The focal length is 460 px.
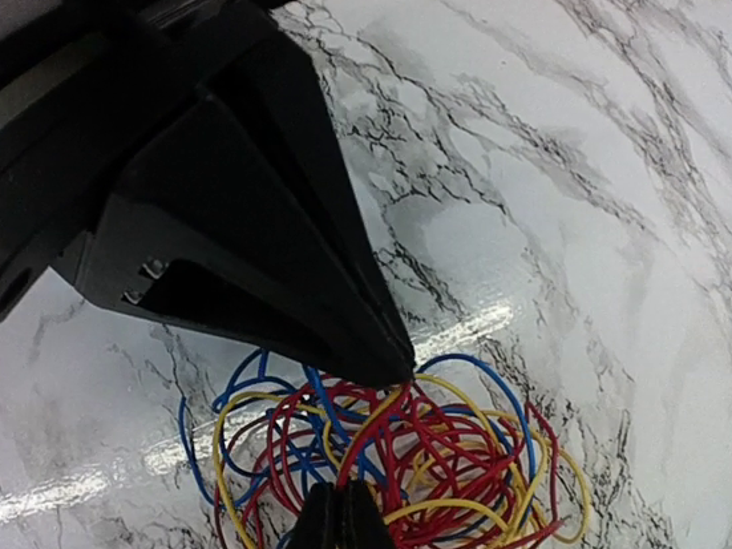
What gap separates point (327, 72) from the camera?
21.9 cm

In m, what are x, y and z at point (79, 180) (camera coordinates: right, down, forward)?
(-0.035, -0.012, 0.048)

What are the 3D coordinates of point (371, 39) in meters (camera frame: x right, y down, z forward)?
(0.004, -0.127, 0.226)

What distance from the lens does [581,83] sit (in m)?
0.223

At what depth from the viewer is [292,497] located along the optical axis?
0.522ft

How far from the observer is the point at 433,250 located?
192mm

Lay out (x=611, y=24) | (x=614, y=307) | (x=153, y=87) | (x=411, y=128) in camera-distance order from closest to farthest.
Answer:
1. (x=153, y=87)
2. (x=614, y=307)
3. (x=411, y=128)
4. (x=611, y=24)

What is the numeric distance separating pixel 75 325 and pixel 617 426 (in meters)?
0.244

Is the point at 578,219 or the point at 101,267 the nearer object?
the point at 101,267

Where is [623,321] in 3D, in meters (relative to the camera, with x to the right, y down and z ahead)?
(0.117, 0.021, 0.185)

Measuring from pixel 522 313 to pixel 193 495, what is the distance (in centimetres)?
15.4

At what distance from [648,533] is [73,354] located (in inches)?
10.68

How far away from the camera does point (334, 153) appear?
0.088 meters

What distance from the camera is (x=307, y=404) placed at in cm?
16.6

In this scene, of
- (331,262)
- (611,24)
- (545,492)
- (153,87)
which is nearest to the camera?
(153,87)

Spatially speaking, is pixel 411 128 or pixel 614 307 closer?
pixel 614 307

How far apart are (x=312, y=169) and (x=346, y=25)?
18.7cm

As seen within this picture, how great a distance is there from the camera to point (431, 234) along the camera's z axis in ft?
0.636

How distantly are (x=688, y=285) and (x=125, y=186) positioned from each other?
237 mm

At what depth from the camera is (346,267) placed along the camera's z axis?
3.72 inches

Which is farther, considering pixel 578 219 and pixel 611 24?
pixel 611 24

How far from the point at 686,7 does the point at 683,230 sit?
21.1cm

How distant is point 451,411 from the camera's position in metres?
0.166
